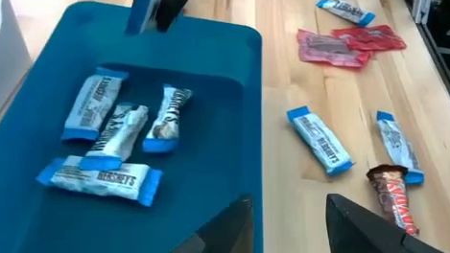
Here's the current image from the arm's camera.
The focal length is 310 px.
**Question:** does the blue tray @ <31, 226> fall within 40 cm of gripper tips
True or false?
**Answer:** true

